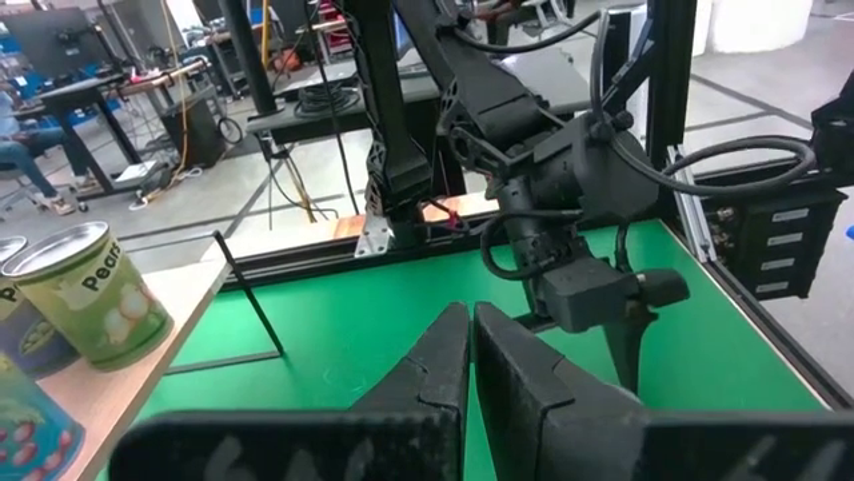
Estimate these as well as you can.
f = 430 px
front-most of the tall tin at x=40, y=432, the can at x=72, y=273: The tall tin.
